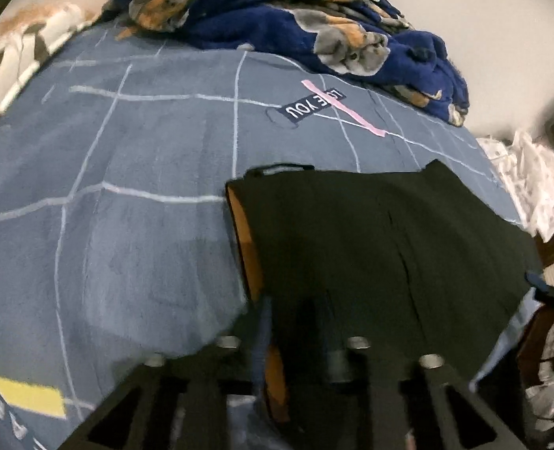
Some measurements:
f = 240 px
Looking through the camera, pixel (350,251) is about 15 cm away.
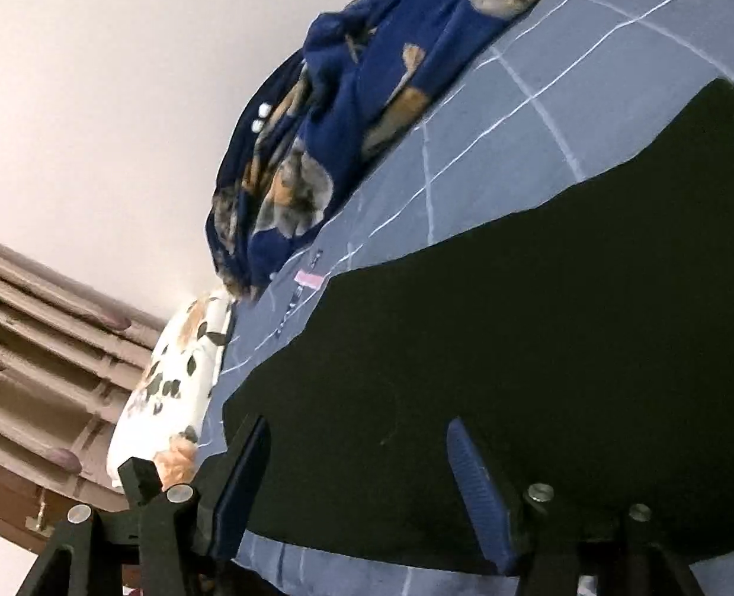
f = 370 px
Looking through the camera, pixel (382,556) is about 16 cm away.
